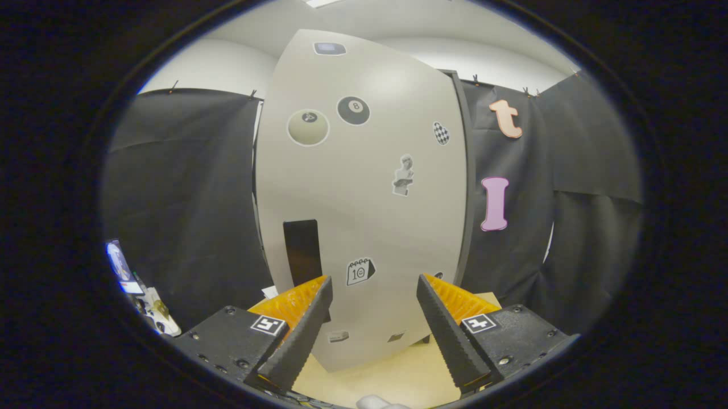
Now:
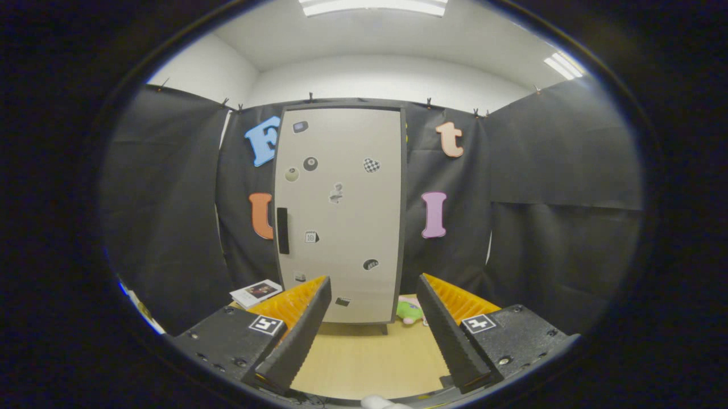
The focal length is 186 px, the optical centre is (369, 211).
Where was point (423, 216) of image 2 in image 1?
[483, 205]
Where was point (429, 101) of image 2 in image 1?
[475, 78]
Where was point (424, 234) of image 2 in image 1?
[483, 226]
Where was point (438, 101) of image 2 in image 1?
[485, 79]
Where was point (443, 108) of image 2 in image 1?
[492, 85]
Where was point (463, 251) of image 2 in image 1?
[524, 247]
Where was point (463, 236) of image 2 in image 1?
[524, 230]
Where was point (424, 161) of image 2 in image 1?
[481, 142]
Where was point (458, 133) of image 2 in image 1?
[514, 111]
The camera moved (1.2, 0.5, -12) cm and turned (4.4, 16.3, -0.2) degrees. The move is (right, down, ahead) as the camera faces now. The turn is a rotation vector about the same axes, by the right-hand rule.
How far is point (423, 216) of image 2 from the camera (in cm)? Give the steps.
In image 1: (483, 205)
Lens distortion: too large to triangulate
Estimated depth ≈ 103.3 cm
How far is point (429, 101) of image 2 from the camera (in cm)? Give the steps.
In image 1: (475, 78)
Lens distortion: too large to triangulate
Estimated depth ≈ 100.9 cm
